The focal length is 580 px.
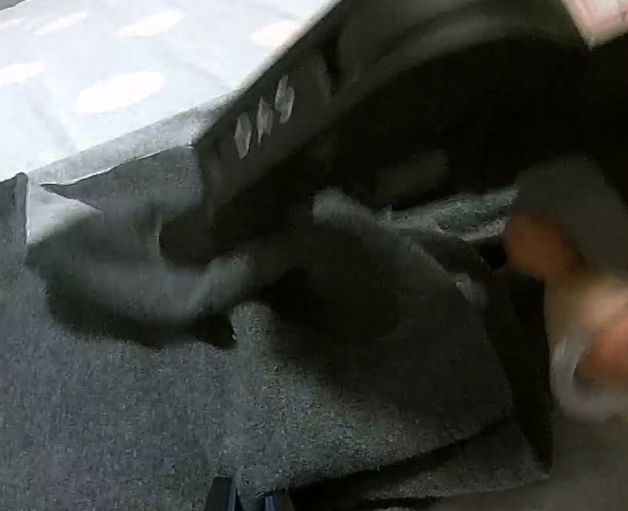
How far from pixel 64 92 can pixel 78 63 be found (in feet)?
0.245

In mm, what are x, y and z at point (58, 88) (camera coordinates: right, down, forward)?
(-209, -149, 442)

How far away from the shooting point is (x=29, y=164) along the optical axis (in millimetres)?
340

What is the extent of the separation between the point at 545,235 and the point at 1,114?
0.449 meters

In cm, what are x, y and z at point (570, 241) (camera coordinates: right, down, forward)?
(5.7, -0.5, 12.0)

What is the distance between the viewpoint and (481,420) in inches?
5.83

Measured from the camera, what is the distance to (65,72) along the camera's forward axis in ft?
1.544

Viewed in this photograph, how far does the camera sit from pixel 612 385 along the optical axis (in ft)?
0.359

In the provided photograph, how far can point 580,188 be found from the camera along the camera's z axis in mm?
121

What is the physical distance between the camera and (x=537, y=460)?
15.0cm

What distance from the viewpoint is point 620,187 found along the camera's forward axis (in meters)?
0.116

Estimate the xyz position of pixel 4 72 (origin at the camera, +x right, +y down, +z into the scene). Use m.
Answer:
(-0.315, -0.207, 0.524)

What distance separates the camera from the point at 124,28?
546mm

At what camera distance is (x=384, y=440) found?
0.142 meters
